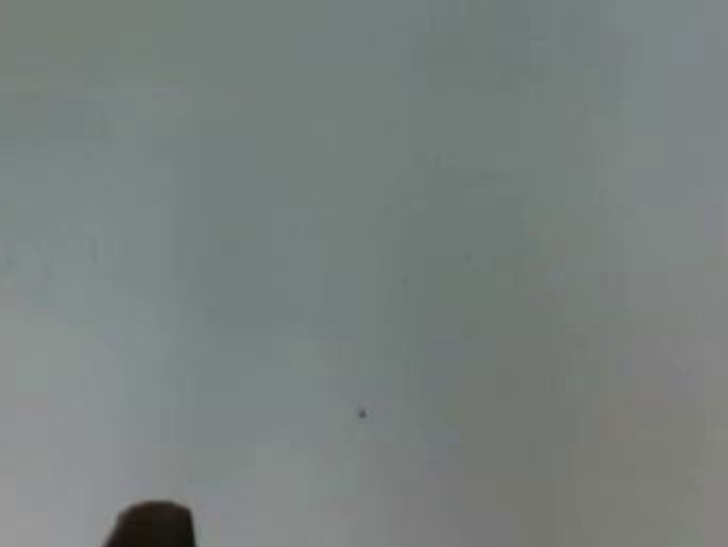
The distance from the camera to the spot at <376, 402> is 362 millimetres.
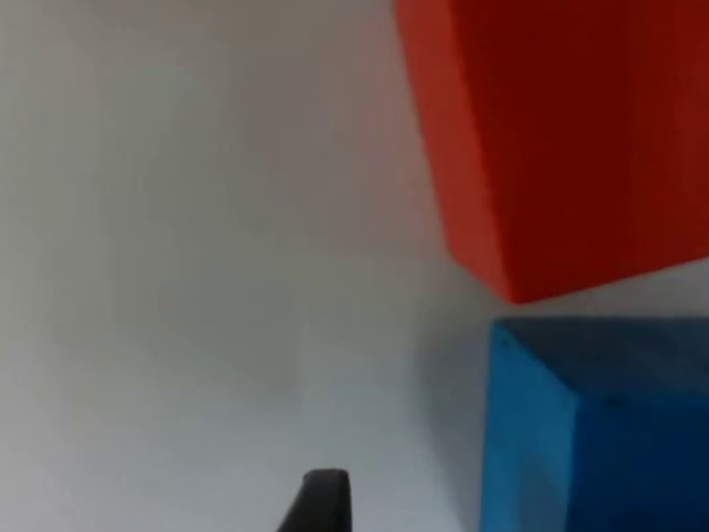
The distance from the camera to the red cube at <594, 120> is 97 millimetres.
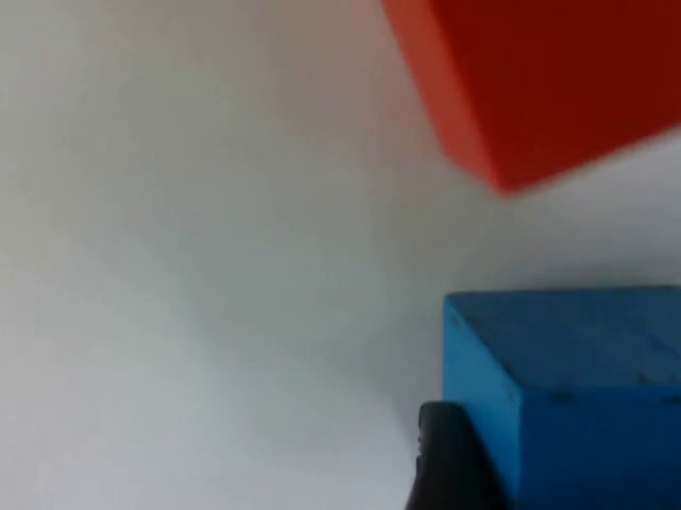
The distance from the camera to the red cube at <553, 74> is 72 millimetres.
